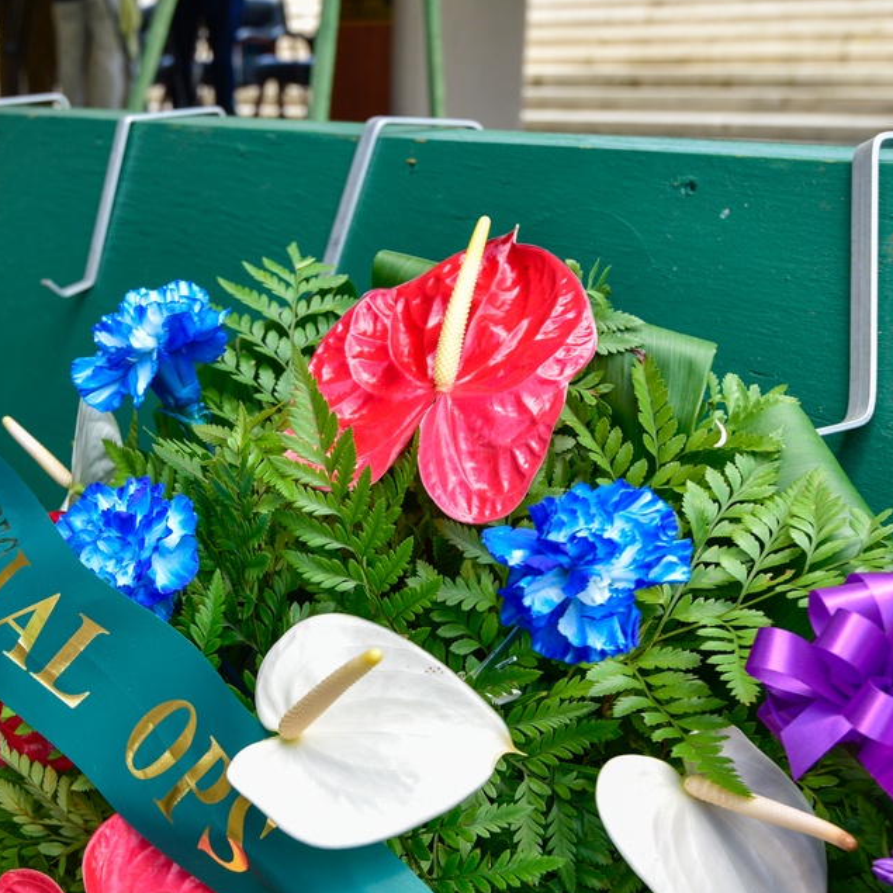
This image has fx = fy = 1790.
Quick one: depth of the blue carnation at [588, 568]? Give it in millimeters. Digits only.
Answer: 722
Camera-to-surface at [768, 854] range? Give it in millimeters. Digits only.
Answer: 707
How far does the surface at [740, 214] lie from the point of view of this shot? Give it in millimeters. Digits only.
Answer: 830
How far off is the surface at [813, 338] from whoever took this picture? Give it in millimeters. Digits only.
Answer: 805
